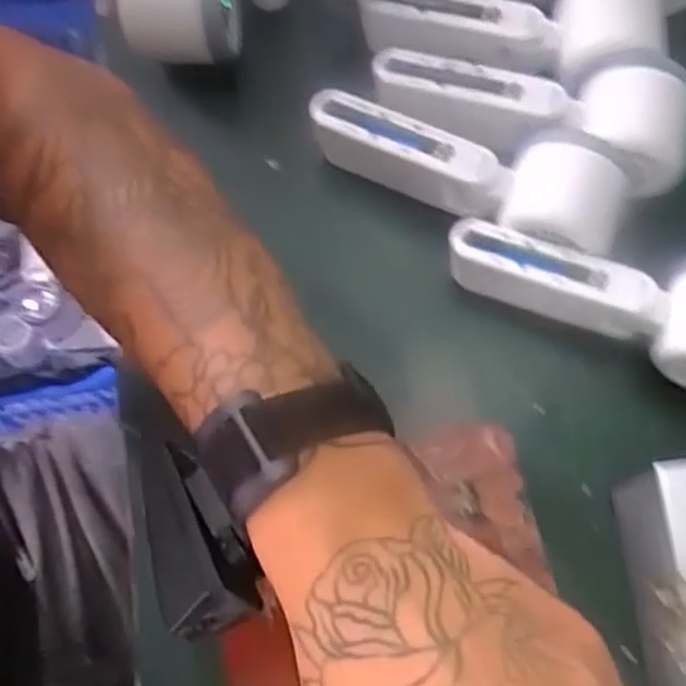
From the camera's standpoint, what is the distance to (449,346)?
44.3cm

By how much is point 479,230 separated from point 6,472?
0.352m

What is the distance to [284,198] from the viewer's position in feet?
1.560

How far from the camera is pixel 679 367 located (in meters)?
0.355

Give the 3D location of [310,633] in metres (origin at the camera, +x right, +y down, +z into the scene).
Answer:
(-0.009, 0.089, 0.224)

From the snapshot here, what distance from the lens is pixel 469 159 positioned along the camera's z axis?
38.5 centimetres

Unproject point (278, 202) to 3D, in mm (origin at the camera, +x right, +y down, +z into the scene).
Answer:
(-38, -86, 478)

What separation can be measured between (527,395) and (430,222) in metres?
0.115

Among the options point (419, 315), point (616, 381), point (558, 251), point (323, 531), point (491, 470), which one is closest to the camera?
point (323, 531)

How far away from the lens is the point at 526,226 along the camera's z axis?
370 mm

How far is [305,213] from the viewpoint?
47.3 cm

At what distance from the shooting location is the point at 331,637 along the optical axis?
21.8 centimetres

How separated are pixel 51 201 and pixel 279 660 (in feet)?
0.673

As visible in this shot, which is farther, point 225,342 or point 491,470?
point 491,470

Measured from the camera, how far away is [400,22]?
420 mm

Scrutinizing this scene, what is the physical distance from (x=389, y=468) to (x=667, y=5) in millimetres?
347

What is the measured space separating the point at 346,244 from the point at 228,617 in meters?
0.263

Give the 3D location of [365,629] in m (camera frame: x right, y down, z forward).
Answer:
(0.007, 0.084, 0.214)

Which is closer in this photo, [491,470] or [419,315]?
[491,470]

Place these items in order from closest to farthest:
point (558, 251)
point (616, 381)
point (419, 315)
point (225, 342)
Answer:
point (225, 342)
point (558, 251)
point (616, 381)
point (419, 315)

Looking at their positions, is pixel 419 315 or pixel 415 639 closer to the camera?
pixel 415 639

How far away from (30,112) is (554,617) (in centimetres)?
25.9

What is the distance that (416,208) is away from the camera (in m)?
0.424
